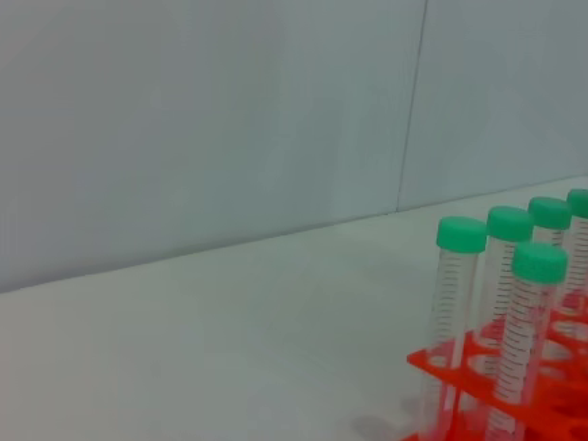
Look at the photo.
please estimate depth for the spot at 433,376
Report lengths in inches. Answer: 14.1 inches
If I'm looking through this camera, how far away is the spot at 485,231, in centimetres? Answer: 34.1 centimetres
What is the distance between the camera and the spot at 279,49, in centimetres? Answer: 61.9 centimetres
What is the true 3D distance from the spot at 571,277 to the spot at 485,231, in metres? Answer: 0.111 metres
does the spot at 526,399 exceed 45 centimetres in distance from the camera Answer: No
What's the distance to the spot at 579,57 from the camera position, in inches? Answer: 35.4 inches
